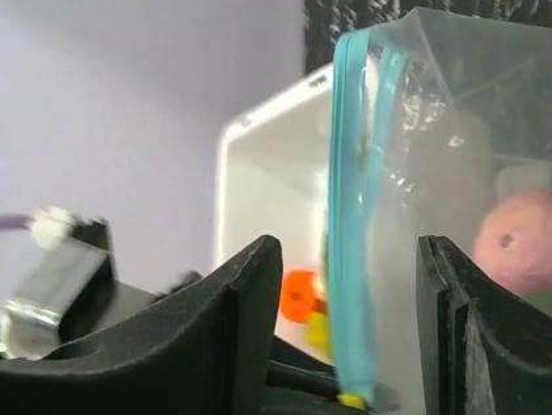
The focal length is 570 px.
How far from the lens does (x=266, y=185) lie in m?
0.81

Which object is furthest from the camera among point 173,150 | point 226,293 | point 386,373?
point 173,150

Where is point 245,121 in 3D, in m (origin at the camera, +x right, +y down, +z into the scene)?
(-0.033, -0.103, 0.690)

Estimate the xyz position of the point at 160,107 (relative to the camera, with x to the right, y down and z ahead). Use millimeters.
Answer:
(-164, -147, 867)

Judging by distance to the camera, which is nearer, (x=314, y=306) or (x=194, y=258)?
(x=314, y=306)

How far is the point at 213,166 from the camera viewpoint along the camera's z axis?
88.2 centimetres

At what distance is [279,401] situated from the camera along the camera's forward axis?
27.2 cm

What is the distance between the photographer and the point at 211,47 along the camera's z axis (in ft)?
2.97

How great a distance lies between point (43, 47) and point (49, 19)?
4.3cm

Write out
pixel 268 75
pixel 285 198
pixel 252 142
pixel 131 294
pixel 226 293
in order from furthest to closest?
pixel 268 75, pixel 285 198, pixel 252 142, pixel 131 294, pixel 226 293

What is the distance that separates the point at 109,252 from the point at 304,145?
1.469ft

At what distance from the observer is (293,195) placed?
81.7cm

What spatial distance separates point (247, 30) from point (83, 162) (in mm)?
325

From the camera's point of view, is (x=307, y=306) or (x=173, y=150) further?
(x=173, y=150)

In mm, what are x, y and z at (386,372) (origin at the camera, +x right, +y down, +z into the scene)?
(49, 72, 248)

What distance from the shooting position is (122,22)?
0.86 m

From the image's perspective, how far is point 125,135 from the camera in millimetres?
844

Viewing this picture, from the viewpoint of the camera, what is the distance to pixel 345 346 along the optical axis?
0.25 m

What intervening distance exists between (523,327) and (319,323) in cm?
63.9

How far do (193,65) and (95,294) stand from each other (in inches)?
26.59

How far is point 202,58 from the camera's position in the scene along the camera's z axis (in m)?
0.90

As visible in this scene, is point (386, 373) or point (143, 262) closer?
point (386, 373)

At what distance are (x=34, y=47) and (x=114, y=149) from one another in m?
0.17
